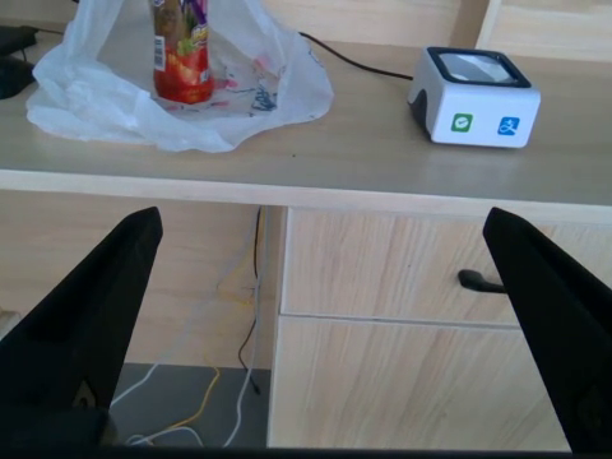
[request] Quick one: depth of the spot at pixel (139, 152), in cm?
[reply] 35.0 cm
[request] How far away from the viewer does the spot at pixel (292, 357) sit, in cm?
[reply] 45.6 cm
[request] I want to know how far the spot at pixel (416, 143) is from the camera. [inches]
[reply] 16.1 in
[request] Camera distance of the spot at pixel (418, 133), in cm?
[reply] 42.9 cm
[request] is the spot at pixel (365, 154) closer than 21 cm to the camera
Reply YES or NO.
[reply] NO
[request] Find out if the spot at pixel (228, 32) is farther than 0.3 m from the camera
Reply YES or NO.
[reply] YES
